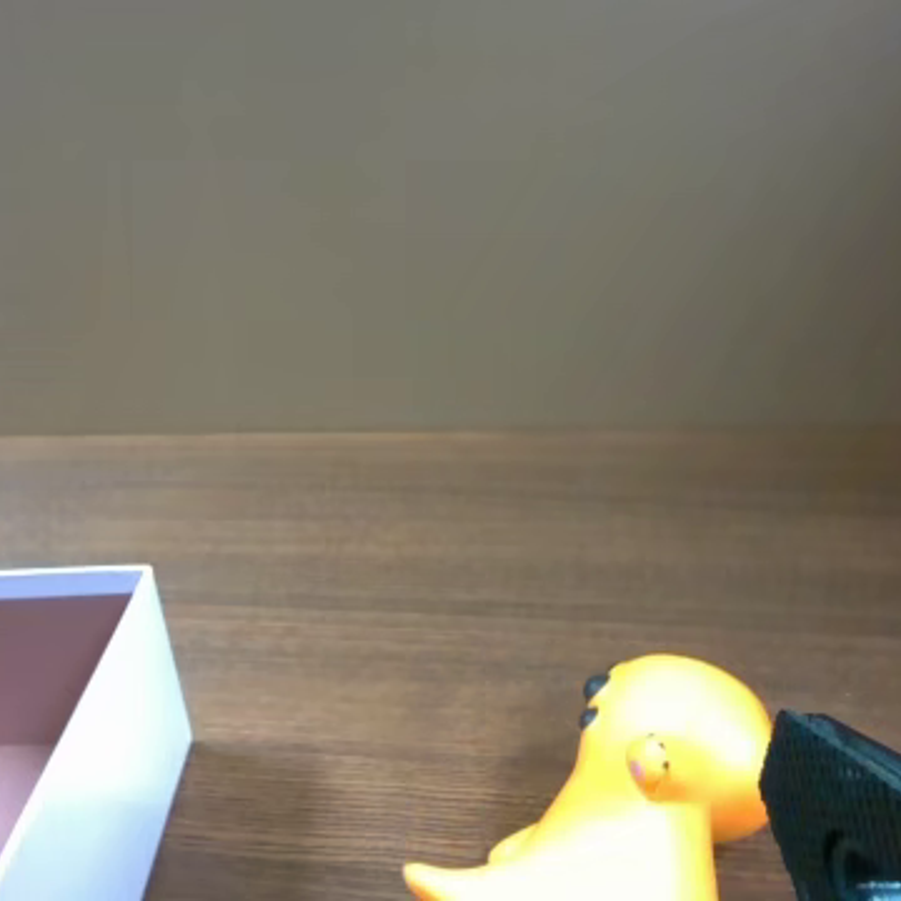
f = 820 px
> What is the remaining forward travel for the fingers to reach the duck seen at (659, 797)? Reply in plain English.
Approx. 0.102 m.
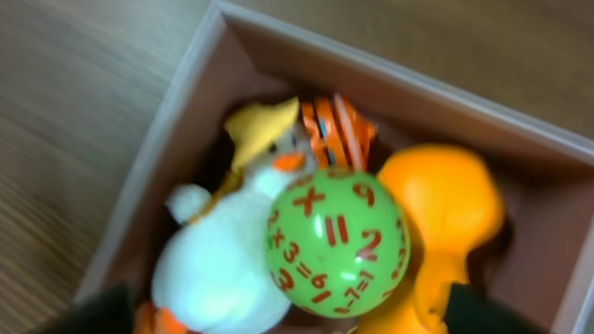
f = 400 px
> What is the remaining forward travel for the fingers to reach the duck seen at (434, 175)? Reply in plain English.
Approx. 0.106 m.
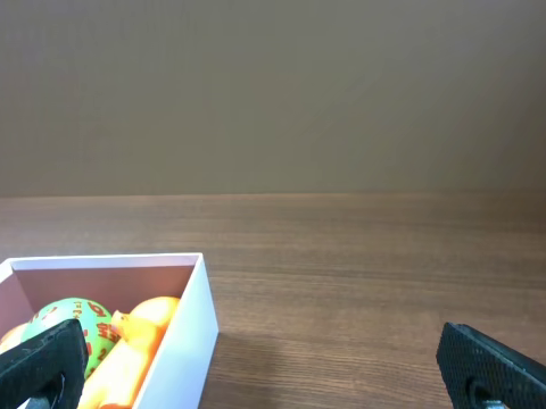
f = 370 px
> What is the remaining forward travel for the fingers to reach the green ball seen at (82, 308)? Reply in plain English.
Approx. 0.143 m.
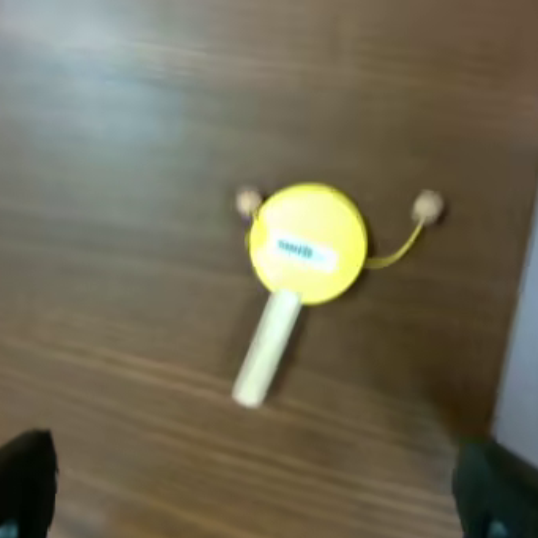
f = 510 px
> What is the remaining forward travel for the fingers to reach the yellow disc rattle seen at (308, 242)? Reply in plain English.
Approx. 0.134 m.
